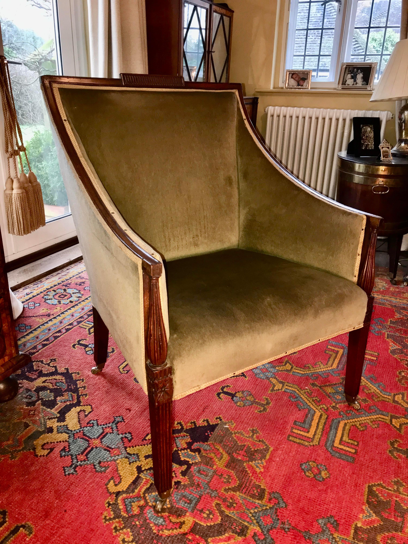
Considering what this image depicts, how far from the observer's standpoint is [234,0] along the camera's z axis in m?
3.10

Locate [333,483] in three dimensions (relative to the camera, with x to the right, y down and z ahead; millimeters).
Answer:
(343, 561, 1110)

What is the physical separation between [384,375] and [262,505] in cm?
76

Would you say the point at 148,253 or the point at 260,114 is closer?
the point at 148,253

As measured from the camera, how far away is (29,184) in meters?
2.00

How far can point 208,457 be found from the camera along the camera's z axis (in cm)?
118

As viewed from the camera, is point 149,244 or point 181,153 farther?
point 181,153

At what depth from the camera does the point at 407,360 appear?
165 cm

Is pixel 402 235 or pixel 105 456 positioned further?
pixel 402 235

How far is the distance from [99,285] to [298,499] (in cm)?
77

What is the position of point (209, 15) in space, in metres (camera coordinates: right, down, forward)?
(0.04, -1.69, 2.74)

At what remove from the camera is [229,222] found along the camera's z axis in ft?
4.95

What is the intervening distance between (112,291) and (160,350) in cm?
22

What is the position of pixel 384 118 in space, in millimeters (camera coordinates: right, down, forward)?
(1198, -1020, 2775)

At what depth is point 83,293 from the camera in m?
2.14

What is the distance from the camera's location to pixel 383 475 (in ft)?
3.72

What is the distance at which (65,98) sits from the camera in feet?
3.86

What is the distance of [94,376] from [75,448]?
346 mm

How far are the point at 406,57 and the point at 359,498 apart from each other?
6.66ft

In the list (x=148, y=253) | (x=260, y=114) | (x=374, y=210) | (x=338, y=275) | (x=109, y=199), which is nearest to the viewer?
(x=148, y=253)

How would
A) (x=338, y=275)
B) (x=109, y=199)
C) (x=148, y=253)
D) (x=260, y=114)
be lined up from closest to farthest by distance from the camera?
1. (x=148, y=253)
2. (x=109, y=199)
3. (x=338, y=275)
4. (x=260, y=114)

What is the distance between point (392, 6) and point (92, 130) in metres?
2.73

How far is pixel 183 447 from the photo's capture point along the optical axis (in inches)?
47.8
